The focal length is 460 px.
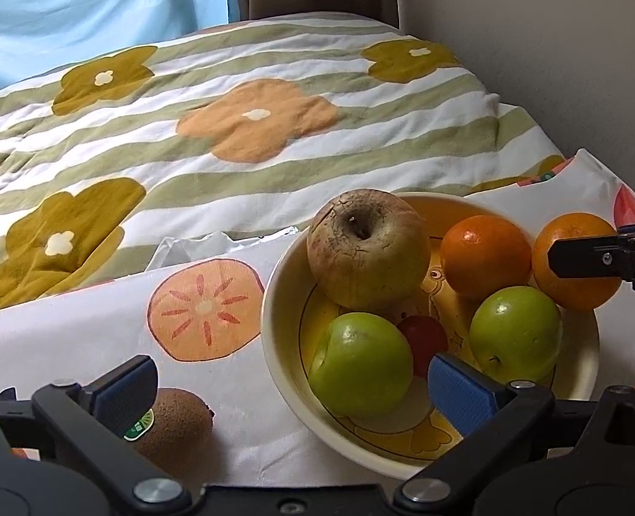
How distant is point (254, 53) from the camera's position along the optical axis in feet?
3.19

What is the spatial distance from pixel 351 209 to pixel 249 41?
36.49 inches

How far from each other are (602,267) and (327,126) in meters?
0.66

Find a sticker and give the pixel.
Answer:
[141, 426]

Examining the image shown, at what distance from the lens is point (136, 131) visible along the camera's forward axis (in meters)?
0.79

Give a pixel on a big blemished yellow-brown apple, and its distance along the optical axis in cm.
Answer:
[368,249], 24.4 cm

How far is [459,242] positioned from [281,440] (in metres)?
0.15

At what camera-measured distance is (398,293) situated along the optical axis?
25.1cm

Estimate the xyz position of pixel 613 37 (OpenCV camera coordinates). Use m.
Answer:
(0.570, -0.416, 0.654)

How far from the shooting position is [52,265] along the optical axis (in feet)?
1.93

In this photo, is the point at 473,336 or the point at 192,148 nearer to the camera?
the point at 473,336

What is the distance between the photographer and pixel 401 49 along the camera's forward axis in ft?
3.19

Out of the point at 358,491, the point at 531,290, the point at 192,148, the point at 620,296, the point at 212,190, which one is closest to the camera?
the point at 358,491

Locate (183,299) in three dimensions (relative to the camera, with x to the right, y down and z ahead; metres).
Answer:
(-0.092, 0.029, 0.303)

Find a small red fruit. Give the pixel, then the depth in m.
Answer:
[422,335], 0.244 m

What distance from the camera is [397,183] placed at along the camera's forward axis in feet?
2.14

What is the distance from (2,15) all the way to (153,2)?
1.694 feet

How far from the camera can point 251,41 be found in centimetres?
101.6

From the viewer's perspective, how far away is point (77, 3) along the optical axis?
1131 mm

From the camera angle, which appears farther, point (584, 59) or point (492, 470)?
point (584, 59)
